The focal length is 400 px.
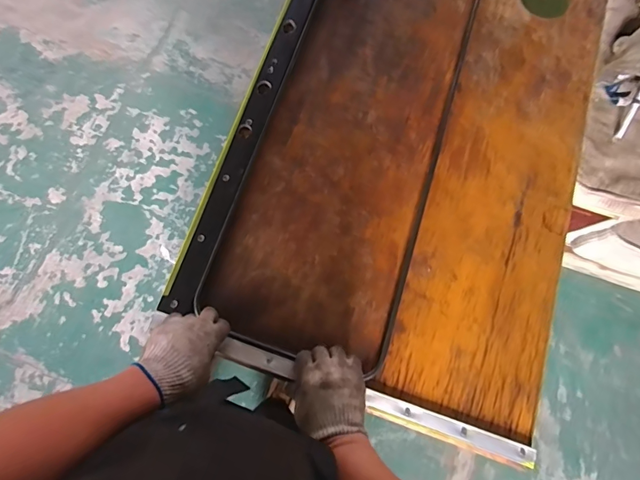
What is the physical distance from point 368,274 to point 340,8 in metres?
0.556

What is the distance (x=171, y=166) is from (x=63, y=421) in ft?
4.100

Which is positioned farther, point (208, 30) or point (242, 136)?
point (208, 30)

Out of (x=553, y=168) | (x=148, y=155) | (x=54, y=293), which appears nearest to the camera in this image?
(x=553, y=168)

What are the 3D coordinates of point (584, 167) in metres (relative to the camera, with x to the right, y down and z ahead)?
(0.651, -0.182, 1.070)

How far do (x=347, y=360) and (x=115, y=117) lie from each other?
1.385 metres

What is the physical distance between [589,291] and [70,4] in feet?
7.652

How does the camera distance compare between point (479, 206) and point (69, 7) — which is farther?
point (69, 7)

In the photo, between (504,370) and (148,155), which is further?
(148,155)

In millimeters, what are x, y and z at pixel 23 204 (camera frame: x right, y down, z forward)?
(-1086, -130, 1374)

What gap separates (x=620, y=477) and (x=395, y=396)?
1296 mm

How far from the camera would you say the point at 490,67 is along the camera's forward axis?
33.36 inches

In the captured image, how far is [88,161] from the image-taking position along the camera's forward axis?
1459mm

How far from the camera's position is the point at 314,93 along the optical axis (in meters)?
0.786

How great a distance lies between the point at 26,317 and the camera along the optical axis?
1.298m

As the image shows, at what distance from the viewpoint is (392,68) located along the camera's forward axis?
0.825m

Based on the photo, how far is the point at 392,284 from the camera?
0.715m

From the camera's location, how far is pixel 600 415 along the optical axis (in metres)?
1.508

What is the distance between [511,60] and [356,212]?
18.38 inches

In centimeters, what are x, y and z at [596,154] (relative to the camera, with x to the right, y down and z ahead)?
(69.0, -21.8, 108.5)

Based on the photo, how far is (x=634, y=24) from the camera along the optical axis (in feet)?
3.892

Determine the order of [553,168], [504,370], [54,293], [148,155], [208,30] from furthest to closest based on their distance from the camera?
[208,30] > [148,155] > [54,293] > [553,168] > [504,370]

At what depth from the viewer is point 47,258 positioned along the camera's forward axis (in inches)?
52.88
